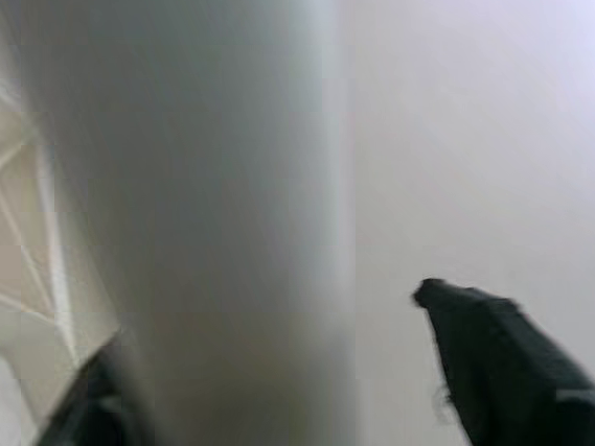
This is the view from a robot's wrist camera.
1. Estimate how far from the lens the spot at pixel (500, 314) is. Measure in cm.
7.3 centimetres.
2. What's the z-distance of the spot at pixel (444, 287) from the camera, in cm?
8.9 centimetres.
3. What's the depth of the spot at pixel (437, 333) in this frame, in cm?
8.8 centimetres.
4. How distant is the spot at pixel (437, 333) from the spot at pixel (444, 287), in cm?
1.0 centimetres.
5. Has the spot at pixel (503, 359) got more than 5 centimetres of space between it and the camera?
Yes.
